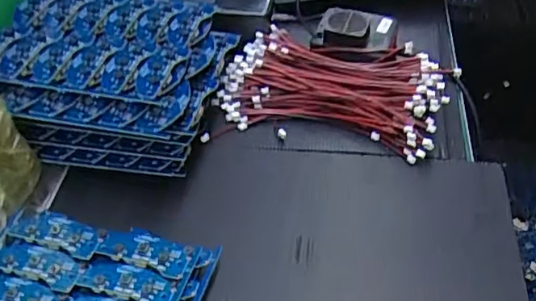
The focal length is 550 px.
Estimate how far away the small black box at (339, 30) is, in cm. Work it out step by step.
Endpoints: (317, 28), (369, 28)
Actual span ~ 5.2 cm
Apparent span = 369 - 317 = 52 px
Distance from the camera = focal length * actual span / apparent span = 550 * 5.2 / 52 = 55.0 cm
